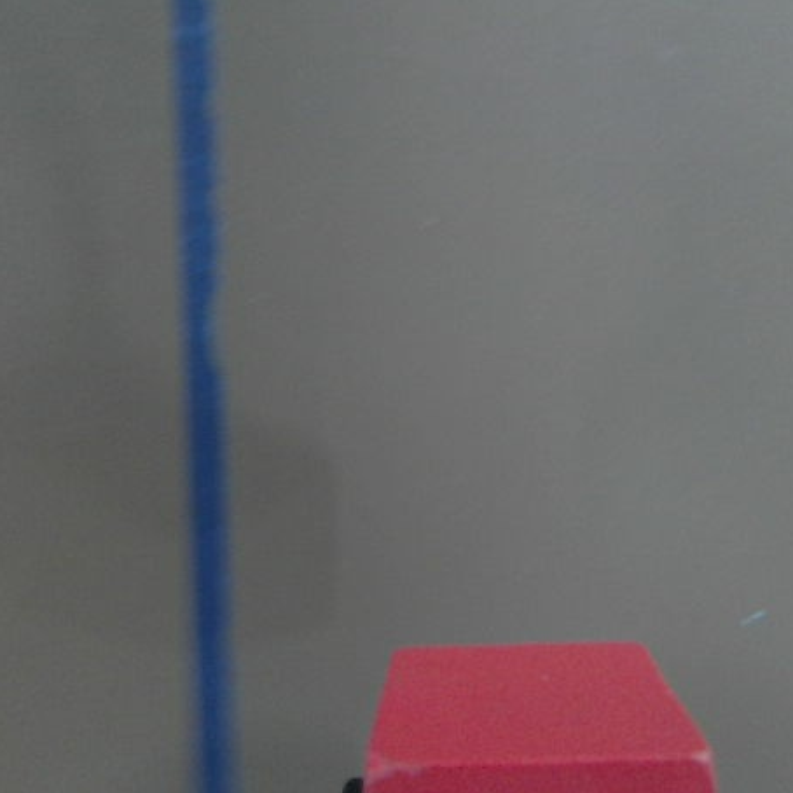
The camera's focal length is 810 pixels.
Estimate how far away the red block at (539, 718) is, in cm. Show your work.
Real size ~ 5.1 cm
Edge pixels: (378, 718), (689, 718)
Apparent size = 689 - 378 = 311 px
Distance from the camera = focal length * real size / apparent size = 810 * 5.1 / 311 = 13.3 cm
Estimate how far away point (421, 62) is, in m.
0.232
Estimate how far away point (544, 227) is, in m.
0.242
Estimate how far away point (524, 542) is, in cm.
24.8
